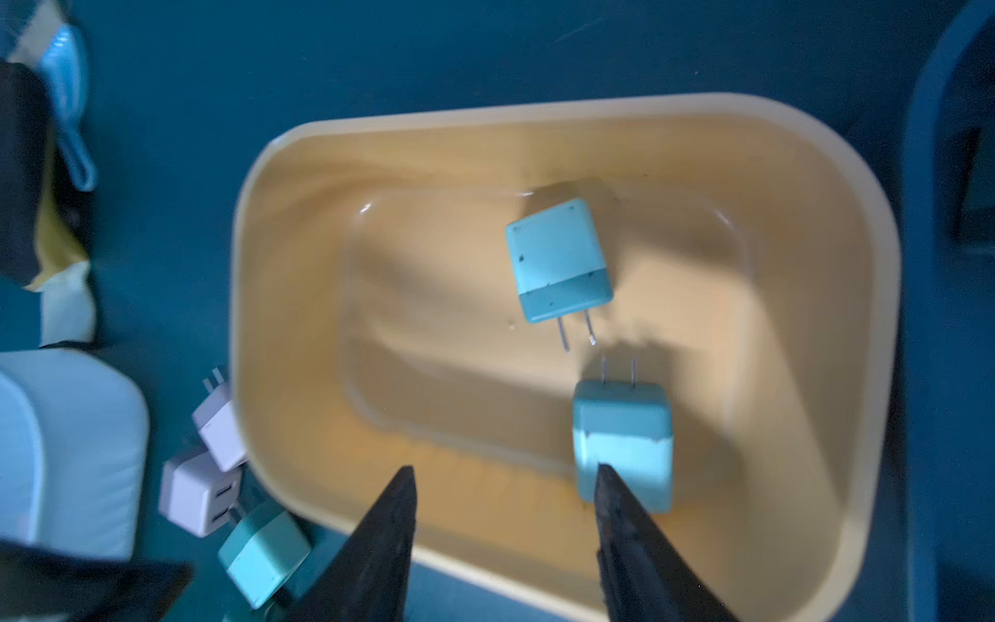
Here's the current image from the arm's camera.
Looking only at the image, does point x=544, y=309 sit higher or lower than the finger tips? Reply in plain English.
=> Point x=544, y=309 is higher in the image.
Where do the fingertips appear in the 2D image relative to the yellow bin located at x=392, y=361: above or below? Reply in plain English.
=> The fingertips appear below the yellow bin located at x=392, y=361 in the 2D image.
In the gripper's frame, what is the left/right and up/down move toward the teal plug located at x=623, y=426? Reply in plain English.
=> Go 4.9 centimetres right and 2.5 centimetres down.
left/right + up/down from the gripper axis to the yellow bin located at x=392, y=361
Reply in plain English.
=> Go 7.0 centimetres left and 4.1 centimetres down.
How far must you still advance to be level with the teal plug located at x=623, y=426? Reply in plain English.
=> 4.8 centimetres from the fingertips.
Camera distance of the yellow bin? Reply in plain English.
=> The camera is 21.4 centimetres from the yellow bin.
